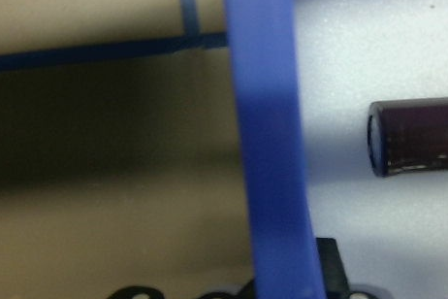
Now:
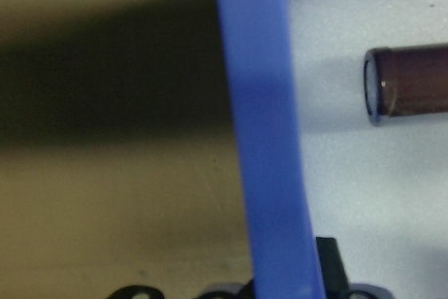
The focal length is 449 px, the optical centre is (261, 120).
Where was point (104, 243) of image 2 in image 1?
out of view
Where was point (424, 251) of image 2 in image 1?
out of view
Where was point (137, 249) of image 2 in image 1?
out of view
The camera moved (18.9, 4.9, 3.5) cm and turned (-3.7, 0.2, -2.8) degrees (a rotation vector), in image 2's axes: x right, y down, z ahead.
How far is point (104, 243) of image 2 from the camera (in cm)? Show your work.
Match in image 1: out of view, so can't triangulate
Depth by eye ≈ 30.7 cm
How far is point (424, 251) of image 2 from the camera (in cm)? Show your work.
Match in image 1: out of view, so can't triangulate
Depth by eye ≈ 31.8 cm
